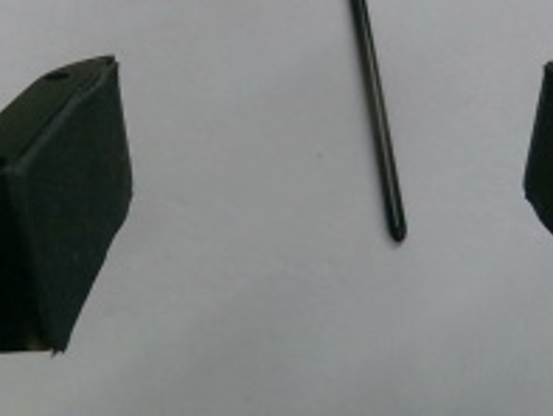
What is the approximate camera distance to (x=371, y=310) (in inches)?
7.40

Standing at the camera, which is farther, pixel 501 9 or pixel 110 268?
pixel 501 9

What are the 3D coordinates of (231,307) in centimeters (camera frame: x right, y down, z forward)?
(-1.3, 3.0, 18.7)

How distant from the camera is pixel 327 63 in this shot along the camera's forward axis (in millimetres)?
209

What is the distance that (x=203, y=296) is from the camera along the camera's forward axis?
187 mm

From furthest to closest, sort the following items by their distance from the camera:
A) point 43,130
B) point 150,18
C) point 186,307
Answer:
point 150,18
point 186,307
point 43,130

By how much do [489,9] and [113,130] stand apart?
0.546 feet

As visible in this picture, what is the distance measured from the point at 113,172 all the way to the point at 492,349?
0.437 feet

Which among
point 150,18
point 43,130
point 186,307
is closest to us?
point 43,130

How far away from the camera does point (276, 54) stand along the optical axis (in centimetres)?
20.9

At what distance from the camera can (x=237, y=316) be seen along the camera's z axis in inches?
7.32

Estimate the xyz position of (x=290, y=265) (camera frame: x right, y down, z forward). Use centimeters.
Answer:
(0.4, 1.7, 19.0)

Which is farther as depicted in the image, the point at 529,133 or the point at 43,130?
the point at 529,133

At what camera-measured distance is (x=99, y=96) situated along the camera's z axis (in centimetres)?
9.8

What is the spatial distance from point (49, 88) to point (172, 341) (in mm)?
105

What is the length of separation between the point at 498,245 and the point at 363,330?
52 mm

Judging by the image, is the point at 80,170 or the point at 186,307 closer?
the point at 80,170

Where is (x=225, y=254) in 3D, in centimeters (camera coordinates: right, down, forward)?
(-1.5, 1.4, 19.1)

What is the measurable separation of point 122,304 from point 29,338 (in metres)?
0.103

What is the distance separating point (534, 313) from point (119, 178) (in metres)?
0.141

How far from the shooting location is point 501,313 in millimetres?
189

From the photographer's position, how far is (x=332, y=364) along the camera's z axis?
18.4 centimetres

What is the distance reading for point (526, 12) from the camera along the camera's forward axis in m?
0.217
